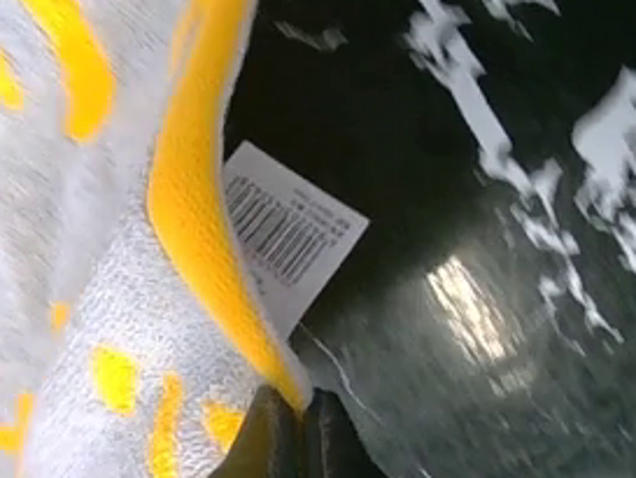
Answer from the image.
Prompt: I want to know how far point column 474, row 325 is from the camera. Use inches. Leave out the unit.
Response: 8.0

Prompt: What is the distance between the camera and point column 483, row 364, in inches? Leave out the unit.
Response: 8.1

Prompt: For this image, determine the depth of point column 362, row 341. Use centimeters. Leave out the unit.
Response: 21.4

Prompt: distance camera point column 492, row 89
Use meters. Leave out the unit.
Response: 0.177

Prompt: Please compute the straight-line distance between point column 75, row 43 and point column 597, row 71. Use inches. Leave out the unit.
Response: 4.2

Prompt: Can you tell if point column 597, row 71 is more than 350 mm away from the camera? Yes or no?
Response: No

